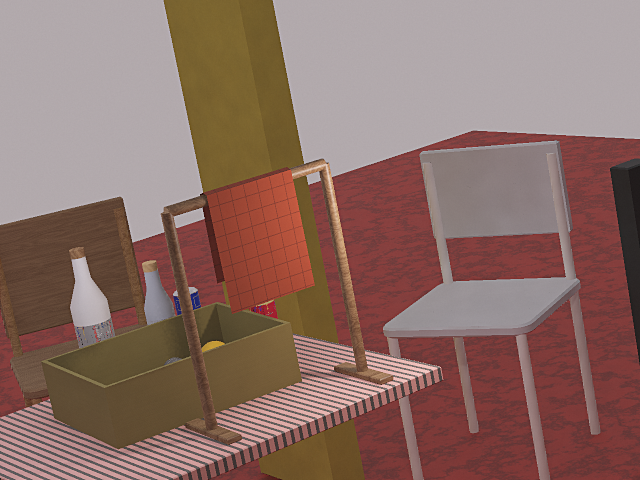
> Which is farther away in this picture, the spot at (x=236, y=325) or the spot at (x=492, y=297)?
the spot at (x=492, y=297)
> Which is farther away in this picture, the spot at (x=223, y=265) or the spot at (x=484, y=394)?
the spot at (x=484, y=394)
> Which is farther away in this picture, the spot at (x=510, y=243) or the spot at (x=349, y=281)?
the spot at (x=510, y=243)
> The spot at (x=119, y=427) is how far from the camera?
3.22m
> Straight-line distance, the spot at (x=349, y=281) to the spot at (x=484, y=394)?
2.25m
